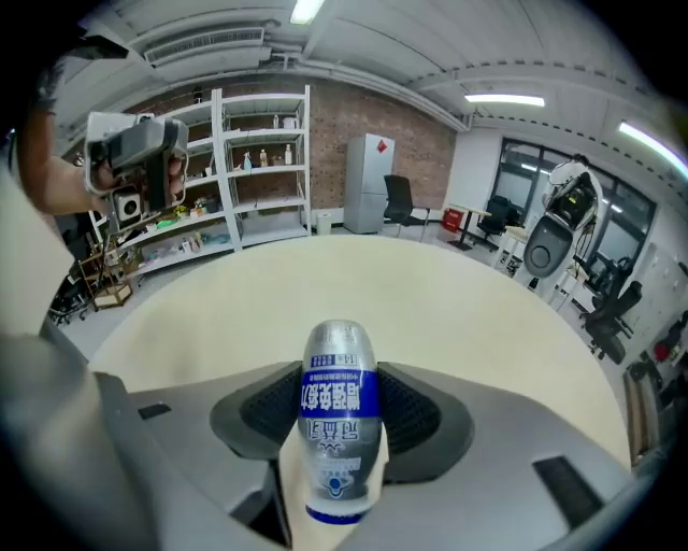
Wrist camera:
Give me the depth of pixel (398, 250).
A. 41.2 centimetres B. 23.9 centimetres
A
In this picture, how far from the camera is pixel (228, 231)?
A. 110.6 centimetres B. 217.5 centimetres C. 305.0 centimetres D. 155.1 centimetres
B
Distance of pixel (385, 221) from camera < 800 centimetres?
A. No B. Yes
B
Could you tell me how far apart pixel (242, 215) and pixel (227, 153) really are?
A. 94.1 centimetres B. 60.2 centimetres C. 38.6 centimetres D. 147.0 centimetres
A
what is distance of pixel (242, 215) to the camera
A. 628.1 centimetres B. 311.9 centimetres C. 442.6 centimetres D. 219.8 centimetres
D
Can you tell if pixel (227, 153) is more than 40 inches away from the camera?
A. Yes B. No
A
